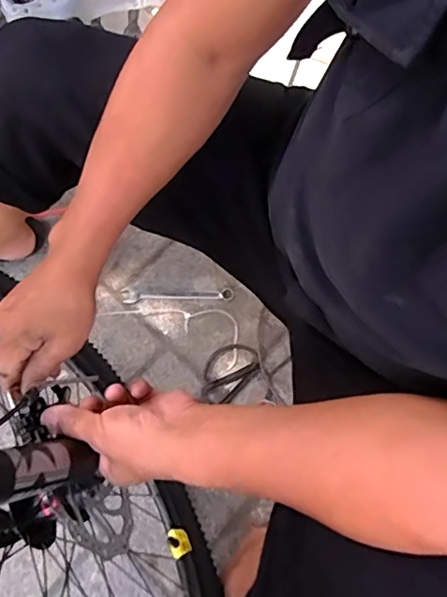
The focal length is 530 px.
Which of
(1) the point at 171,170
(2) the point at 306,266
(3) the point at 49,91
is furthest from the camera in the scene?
(3) the point at 49,91

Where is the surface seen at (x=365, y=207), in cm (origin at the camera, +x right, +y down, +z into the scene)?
(8.0, -5.4, 30.9)

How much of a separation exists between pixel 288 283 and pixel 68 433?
24.1cm

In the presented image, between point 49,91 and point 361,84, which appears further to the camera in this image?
point 49,91

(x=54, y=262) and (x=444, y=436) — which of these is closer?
(x=444, y=436)

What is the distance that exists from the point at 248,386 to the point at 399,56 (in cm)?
70.9

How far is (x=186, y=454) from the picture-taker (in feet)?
1.474

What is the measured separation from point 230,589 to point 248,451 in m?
0.369

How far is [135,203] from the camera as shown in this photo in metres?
0.459

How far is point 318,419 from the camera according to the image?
0.419 metres

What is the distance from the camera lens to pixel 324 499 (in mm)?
385

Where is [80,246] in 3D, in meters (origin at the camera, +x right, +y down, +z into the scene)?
(-0.128, -0.047, 0.459)

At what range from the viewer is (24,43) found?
48.8 cm

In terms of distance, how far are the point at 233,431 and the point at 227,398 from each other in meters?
0.441

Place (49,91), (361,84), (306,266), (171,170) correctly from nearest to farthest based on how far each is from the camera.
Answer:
(361,84), (306,266), (171,170), (49,91)

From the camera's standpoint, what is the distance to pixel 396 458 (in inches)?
14.38

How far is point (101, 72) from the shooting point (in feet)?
1.671

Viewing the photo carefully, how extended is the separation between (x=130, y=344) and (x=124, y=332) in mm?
23

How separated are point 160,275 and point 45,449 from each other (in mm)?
502

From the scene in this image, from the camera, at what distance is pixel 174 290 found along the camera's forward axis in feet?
3.012

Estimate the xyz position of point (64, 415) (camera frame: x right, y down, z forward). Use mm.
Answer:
(-149, 104, 501)

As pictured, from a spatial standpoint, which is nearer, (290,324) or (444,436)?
(444,436)

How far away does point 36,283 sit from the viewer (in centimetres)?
48.0
